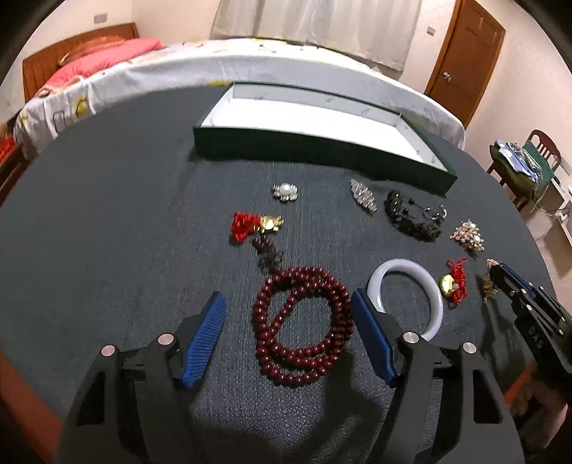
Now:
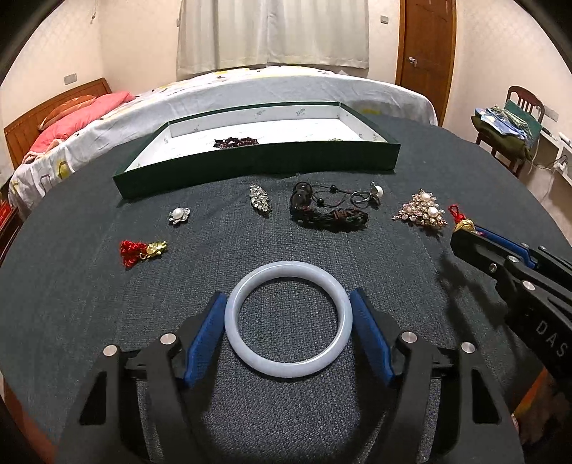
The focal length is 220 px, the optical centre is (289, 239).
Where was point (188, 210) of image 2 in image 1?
[295, 188]
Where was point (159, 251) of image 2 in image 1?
[276, 227]
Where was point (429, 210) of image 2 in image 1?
[474, 237]
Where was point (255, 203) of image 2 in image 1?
[359, 199]
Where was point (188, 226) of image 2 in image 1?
[296, 206]
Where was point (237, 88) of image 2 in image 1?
[294, 65]
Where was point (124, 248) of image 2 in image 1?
[239, 219]
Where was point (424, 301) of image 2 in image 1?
[468, 303]
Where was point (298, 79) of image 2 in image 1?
[355, 73]
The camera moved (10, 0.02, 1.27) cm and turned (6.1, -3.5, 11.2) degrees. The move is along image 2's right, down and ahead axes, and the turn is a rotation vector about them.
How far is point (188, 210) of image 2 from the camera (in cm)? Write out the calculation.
Match in image 1: (295, 188)
Lens distortion: too large to triangulate
Depth by eye ≈ 18.1 cm
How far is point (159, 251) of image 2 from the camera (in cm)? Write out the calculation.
Match in image 1: (276, 227)
Lens distortion: too large to triangulate
Depth by eye ≈ 14.8 cm
